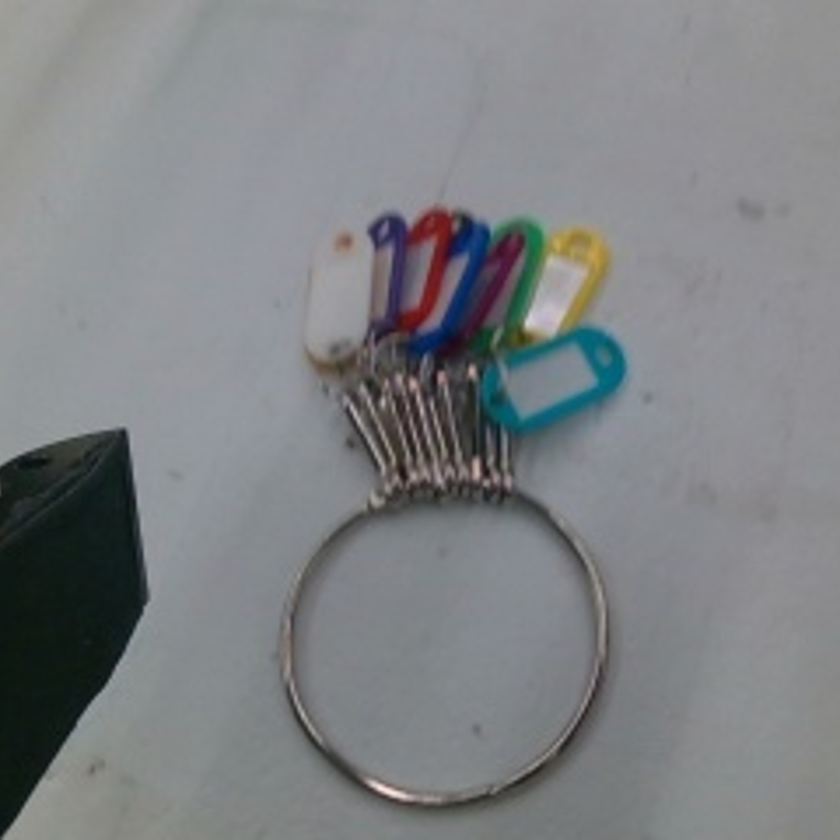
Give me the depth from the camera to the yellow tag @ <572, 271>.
24.2 cm
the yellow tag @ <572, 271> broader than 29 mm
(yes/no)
no
